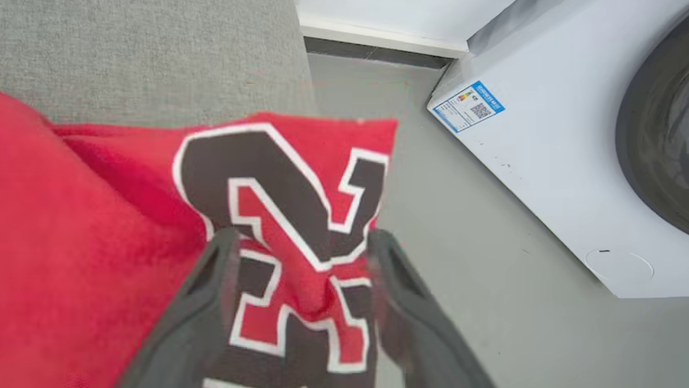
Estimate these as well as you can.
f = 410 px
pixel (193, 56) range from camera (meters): 0.210
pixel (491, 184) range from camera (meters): 0.858
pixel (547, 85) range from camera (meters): 0.677
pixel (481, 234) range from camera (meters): 0.792
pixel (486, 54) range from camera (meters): 0.721
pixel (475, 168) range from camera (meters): 0.848
